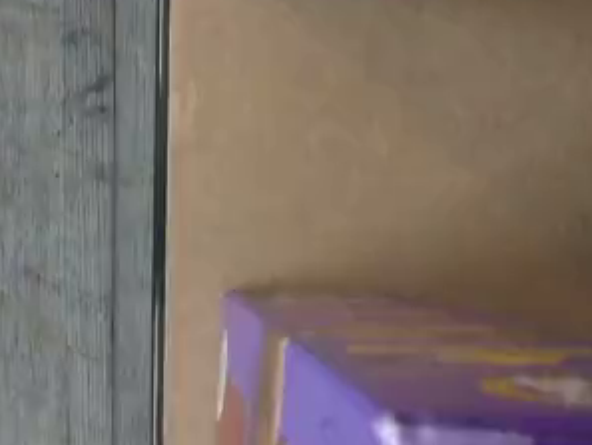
depth from camera for the surface at <26, 262>
Measure in inches.
14.5
Calculate the distance from the surface at <577, 8> to the surface at <26, 262>. Measure in inches.
7.0
Compute the depth of the surface at <473, 436> in camera coordinates. Measure in inches.
4.3
What's the straight distance from the surface at <473, 436> over to the surface at <140, 298>? Measure in inches.
10.8
